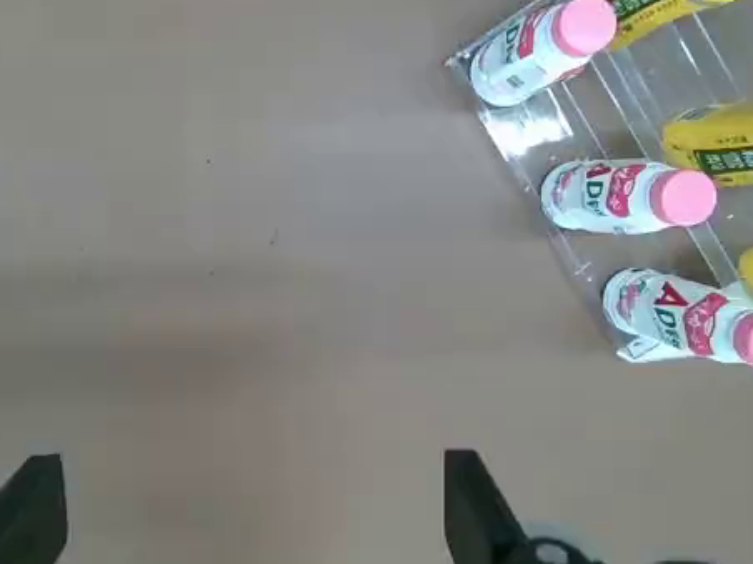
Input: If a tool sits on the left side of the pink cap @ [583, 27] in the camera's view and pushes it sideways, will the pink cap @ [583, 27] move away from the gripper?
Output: Yes.
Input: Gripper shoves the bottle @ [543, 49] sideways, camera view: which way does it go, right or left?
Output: Right.
